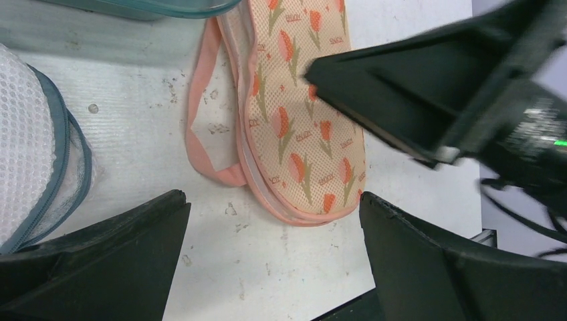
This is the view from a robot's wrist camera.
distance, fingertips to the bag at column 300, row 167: 0.146 meters
